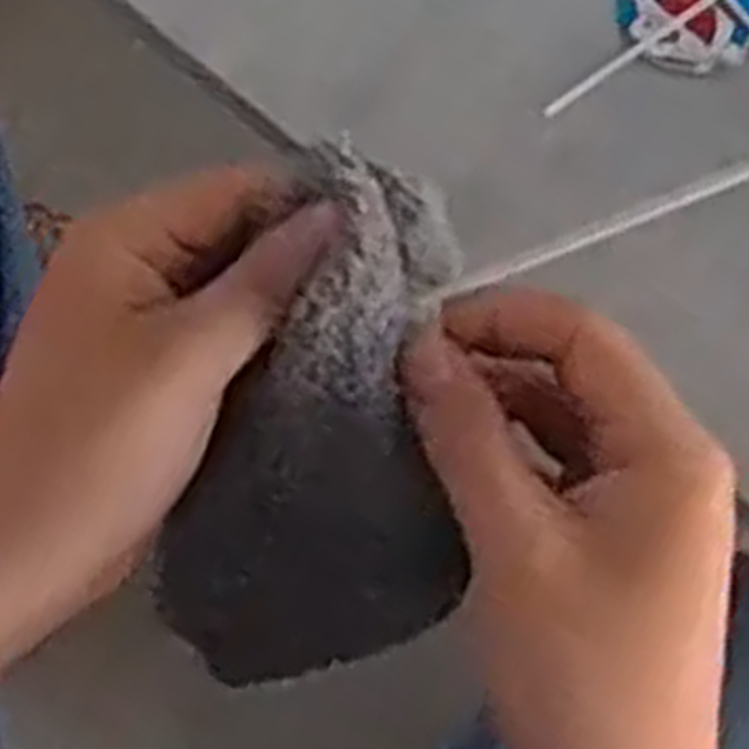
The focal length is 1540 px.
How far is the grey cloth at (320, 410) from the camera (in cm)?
33.4
